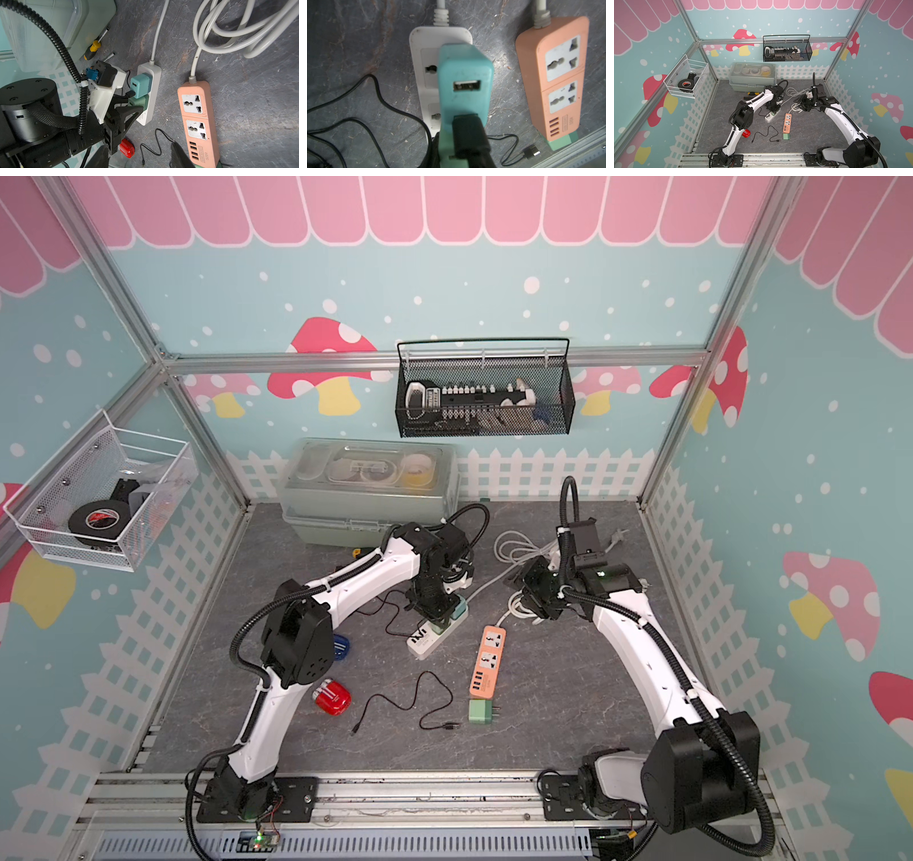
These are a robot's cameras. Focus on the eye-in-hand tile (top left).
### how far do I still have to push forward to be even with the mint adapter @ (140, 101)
Looks like 0.179m.

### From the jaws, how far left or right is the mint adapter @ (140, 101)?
0.003m to the right to line up with the mint adapter @ (140, 101).

